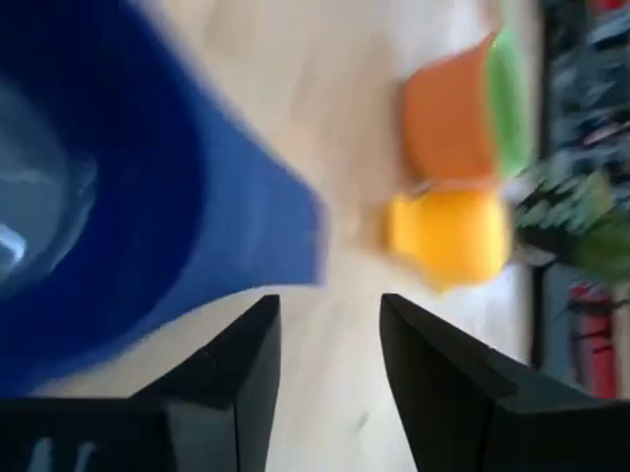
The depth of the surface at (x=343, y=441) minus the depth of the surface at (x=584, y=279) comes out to -235 millimeters.
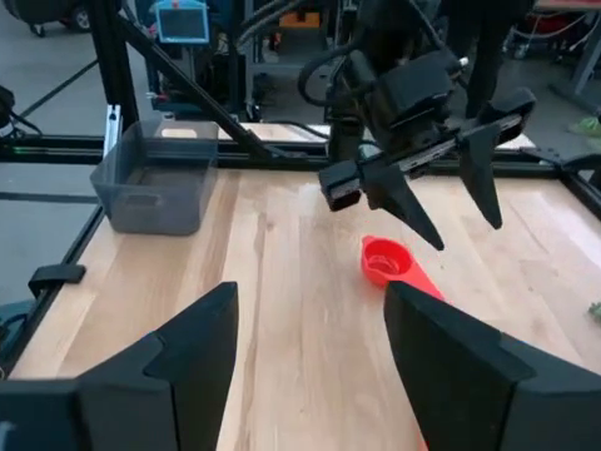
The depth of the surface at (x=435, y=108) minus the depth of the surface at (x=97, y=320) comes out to -84 millimeters.
